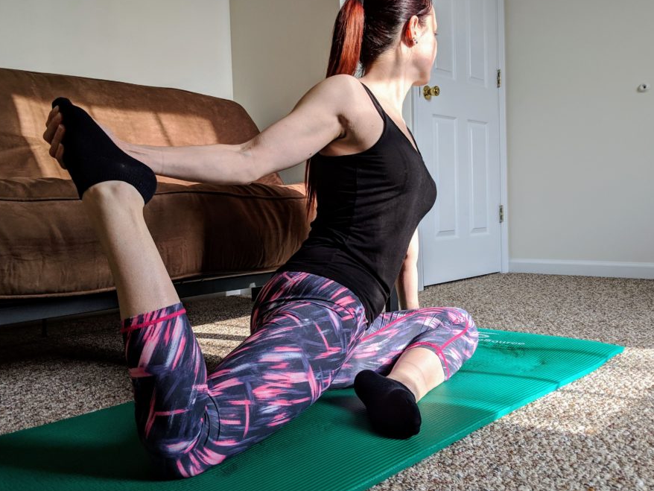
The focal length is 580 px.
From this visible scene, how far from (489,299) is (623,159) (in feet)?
4.38

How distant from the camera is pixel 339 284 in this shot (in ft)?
3.29

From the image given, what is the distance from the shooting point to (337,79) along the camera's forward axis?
1.01 meters

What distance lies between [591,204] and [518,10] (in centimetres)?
128

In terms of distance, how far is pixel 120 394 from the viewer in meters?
1.32

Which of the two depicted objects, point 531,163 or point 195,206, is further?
point 531,163

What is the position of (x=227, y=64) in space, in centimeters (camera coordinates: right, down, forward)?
(-55, -100, 315)

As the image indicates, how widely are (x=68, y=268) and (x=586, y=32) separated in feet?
10.4

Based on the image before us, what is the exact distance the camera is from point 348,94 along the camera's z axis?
3.26 ft

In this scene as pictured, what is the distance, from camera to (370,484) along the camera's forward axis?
2.60ft

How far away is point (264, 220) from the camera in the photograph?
1.71m

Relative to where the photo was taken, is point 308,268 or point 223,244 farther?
point 223,244

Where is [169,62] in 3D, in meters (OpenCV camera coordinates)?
(-0.79, -0.91, 2.86)

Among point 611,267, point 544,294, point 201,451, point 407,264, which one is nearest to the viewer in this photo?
point 201,451

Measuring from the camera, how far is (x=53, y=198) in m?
1.31

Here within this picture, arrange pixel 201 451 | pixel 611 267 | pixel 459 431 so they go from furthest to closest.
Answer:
pixel 611 267 → pixel 459 431 → pixel 201 451

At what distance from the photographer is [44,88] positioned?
213 cm

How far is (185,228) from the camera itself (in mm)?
1505

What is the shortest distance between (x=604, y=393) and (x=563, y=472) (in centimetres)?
44

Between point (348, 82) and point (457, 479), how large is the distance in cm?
66

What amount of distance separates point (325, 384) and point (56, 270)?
0.71 m

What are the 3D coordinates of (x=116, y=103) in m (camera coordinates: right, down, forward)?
(-0.85, -0.57, 2.31)

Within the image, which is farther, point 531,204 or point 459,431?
point 531,204
